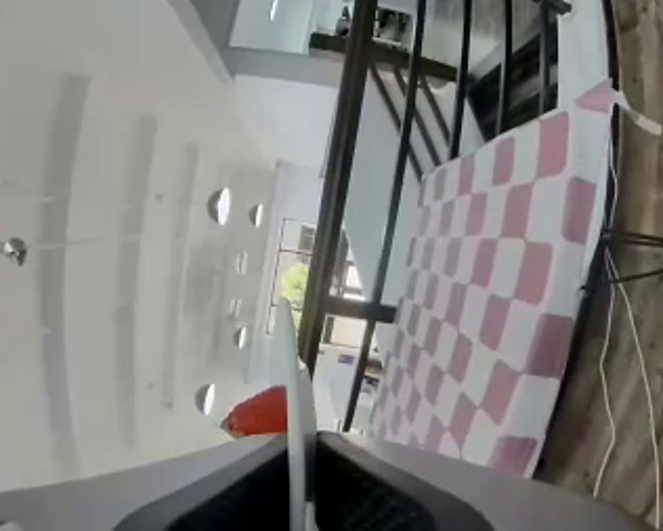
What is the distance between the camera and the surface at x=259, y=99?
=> ~3.62 m
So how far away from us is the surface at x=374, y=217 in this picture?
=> ~2.42 m
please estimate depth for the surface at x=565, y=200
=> ~0.35 m
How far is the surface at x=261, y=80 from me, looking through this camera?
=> ~3.18 m
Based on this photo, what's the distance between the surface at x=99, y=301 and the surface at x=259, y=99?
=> ~3.28 m
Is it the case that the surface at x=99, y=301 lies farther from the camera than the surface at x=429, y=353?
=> yes
